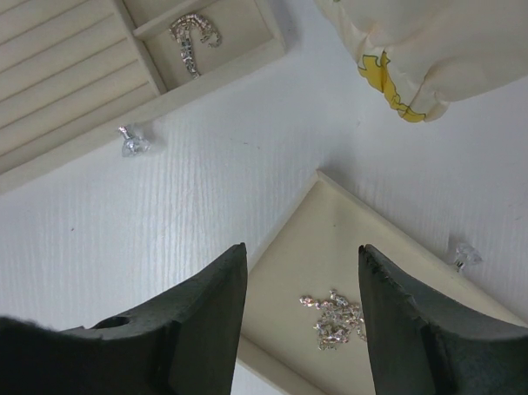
Prompt: After mirroring the image top-to-bottom, is the ridged beige insert at column 54, row 65 on the right or left side?
Response: Left.

Prompt: If this photo were flipped top-to-bottom, would the jewelry at column 190, row 21 appear to the right or left of the ridged beige insert at column 54, row 65?
Response: Right.

